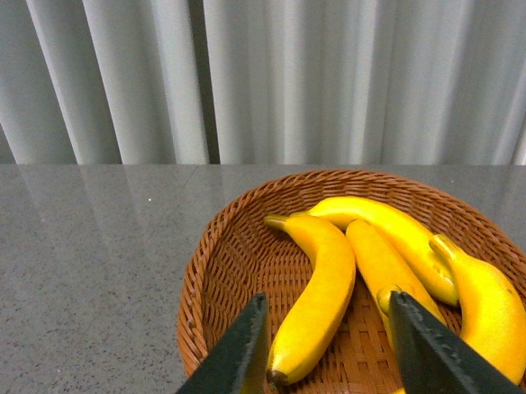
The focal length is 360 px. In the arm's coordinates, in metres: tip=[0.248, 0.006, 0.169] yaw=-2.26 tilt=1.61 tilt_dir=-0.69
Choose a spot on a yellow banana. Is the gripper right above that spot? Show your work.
Yellow banana: pixel (305, 333)
Where the gripper would land: below the image
Gap right in the image ≈ 0.001 m
Gap up in the image ≈ 0.094 m
Image right, in the arm's axes = (cos(yaw), sin(yaw)) = (cos(-2.26), sin(-2.26)) = (-0.636, -0.772)
Image up, in the arm's axes = (-sin(yaw), cos(yaw)) = (0.772, -0.636)
Move = gap right * image right + gap up * image up = 0.001 * (-0.636, -0.772) + 0.094 * (0.772, -0.636) = (0.072, -0.061) m
Target = tip + move = (0.248, 0.006) + (0.072, -0.061) = (0.320, -0.055) m
Length of the move = sqrt(0.072^2 + (-0.061)^2) = 0.094 m
Lined up (within 0.02 m)? 0.094 >= 0.02, so no
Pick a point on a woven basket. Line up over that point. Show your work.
Woven basket: pixel (243, 258)
Where the gripper would land: below the image
Gap right in the image ≈ -0.052 m
Gap up in the image ≈ 0.202 m
Image right, in the arm's axes = (cos(yaw), sin(yaw)) = (cos(-2.26), sin(-2.26)) = (-0.636, -0.772)
Image up, in the arm's axes = (-sin(yaw), cos(yaw)) = (0.772, -0.636)
Move = gap right * image right + gap up * image up = -0.052 * (-0.636, -0.772) + 0.202 * (0.772, -0.636) = (0.189, -0.088) m
Target = tip + move = (0.248, 0.006) + (0.189, -0.088) = (0.437, -0.082) m
Length of the move = sqrt(0.189^2 + (-0.088)^2) = 0.208 m
Lined up to begin with (within 0.02 m)? 0.208 >= 0.02, so no
